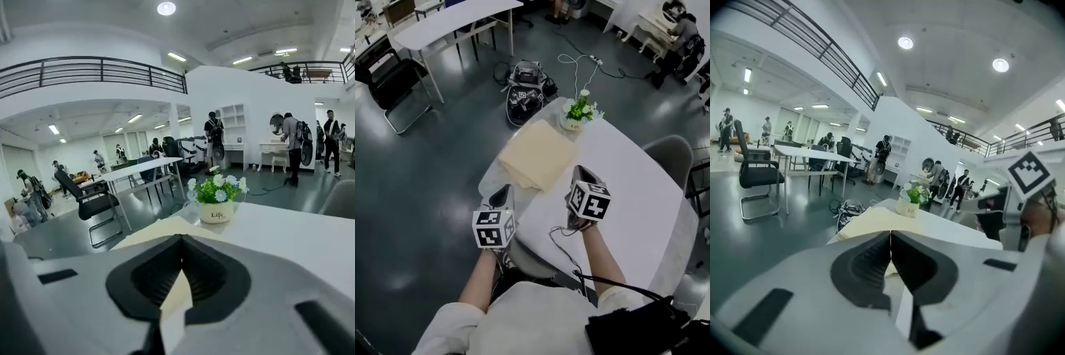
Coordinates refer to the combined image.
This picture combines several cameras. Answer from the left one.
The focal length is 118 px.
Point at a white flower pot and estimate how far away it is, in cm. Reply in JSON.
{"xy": [216, 212], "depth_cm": 38.7}
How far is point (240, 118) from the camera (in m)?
3.117
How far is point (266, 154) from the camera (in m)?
2.893
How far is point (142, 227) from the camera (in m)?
1.535
